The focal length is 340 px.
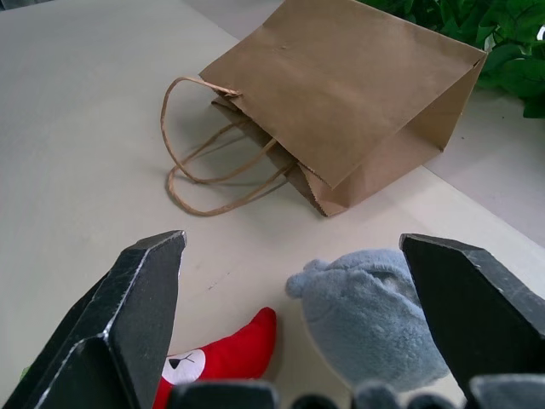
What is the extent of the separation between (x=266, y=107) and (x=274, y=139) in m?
0.030

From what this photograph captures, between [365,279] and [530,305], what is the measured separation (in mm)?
97

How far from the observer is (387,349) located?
141 mm

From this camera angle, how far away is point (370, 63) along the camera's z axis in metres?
0.276

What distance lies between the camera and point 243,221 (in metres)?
0.277

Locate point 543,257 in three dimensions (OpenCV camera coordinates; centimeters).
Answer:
(19.9, 3.8, 23.9)

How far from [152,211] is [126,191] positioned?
0.125 feet

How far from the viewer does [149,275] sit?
2.92 inches

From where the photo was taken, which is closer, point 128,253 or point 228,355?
point 128,253

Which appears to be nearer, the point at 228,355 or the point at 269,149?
the point at 228,355

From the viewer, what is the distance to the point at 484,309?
68 mm

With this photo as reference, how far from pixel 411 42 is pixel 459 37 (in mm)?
165

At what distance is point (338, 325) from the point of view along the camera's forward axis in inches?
6.23

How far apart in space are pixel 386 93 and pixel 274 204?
12.6cm

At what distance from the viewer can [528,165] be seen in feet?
0.977

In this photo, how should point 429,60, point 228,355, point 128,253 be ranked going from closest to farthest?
point 128,253, point 228,355, point 429,60

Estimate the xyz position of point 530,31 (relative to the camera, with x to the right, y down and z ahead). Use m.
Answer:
(0.266, -0.177, 0.336)

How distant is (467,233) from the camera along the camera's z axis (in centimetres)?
25.6

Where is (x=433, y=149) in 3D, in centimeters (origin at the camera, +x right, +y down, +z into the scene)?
(15.5, -5.3, 31.4)

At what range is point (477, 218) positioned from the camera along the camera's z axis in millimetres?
264

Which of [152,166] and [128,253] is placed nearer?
[128,253]

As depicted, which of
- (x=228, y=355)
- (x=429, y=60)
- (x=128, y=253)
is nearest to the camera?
(x=128, y=253)

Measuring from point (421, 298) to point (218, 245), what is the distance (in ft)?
0.620
